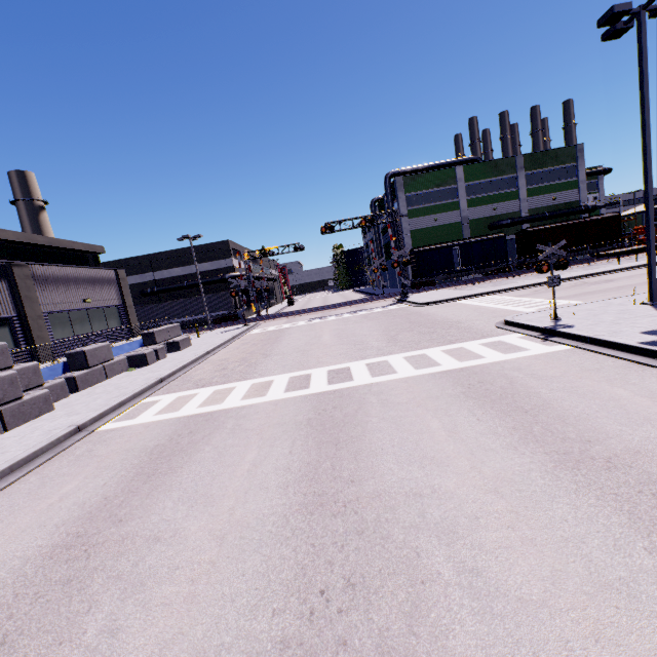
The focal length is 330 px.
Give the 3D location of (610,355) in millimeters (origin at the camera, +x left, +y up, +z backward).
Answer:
(-7285, -703, -8492)

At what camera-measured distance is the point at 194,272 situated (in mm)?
44969

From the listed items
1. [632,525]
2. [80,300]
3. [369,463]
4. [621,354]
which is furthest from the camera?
[80,300]

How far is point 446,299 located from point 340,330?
1005cm

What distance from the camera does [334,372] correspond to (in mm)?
11703

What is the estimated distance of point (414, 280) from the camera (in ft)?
133

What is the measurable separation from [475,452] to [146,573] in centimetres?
497

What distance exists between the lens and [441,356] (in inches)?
442

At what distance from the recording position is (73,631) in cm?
347

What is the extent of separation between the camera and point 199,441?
305 inches

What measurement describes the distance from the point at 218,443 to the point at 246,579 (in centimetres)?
405

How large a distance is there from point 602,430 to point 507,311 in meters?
13.4

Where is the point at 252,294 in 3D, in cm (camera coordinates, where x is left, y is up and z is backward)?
(1040, 467, -4466)

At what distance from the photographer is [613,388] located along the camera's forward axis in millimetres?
6746

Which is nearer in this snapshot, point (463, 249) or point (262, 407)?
point (262, 407)

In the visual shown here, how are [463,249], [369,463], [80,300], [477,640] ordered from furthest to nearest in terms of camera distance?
[463,249]
[80,300]
[369,463]
[477,640]

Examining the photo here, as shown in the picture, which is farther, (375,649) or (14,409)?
(14,409)

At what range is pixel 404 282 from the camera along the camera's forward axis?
3344cm

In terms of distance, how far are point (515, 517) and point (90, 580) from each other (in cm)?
530

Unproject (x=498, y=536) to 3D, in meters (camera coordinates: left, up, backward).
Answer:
(-1.92, -2.35, -3.71)

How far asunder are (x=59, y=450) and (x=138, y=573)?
21.5 feet

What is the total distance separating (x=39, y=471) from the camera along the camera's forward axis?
302 inches
